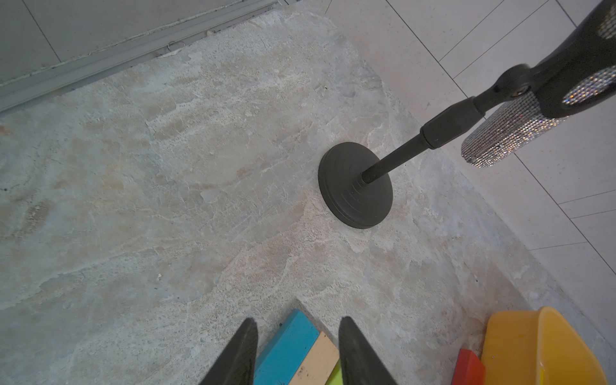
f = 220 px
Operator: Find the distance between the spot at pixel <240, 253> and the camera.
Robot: Maybe 20.5 centimetres.
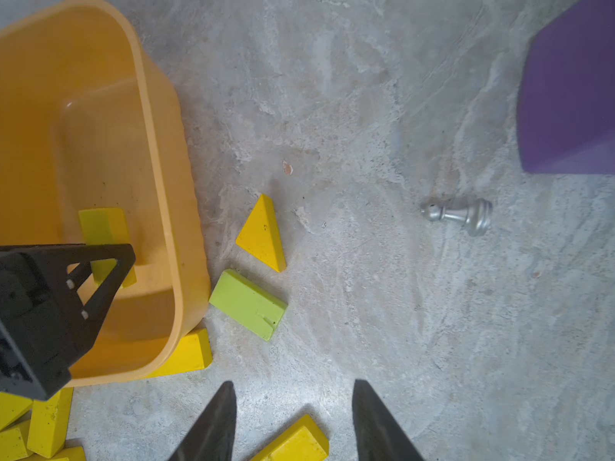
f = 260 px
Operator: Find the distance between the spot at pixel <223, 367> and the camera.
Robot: Maybe 22.6 centimetres.
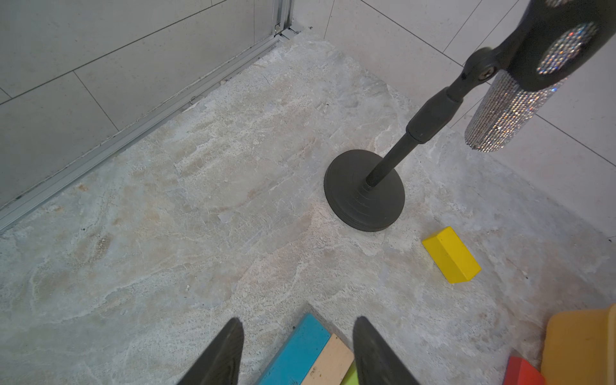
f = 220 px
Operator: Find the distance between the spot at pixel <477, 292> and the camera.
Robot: Maybe 27.0 centimetres.
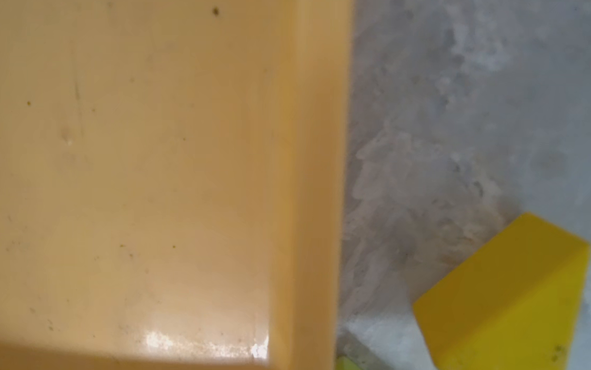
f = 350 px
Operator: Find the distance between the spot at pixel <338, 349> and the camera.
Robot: Maybe 11.7 centimetres.
